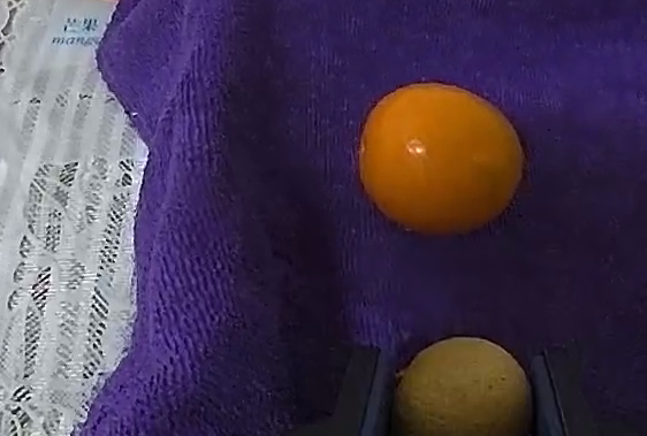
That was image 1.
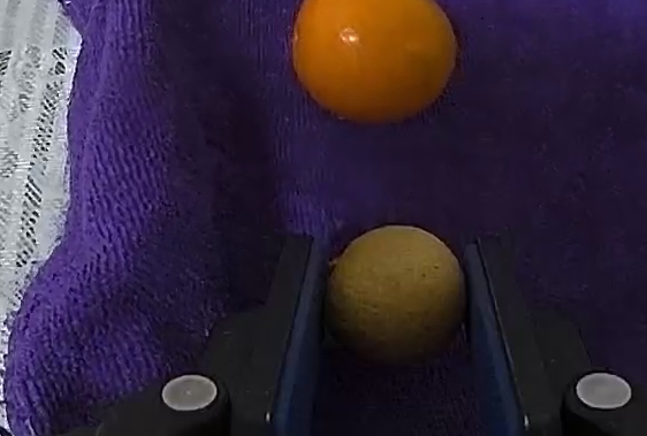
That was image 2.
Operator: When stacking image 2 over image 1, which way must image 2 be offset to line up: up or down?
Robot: down
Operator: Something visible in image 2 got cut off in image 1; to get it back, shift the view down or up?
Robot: down
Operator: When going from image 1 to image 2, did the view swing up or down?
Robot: down
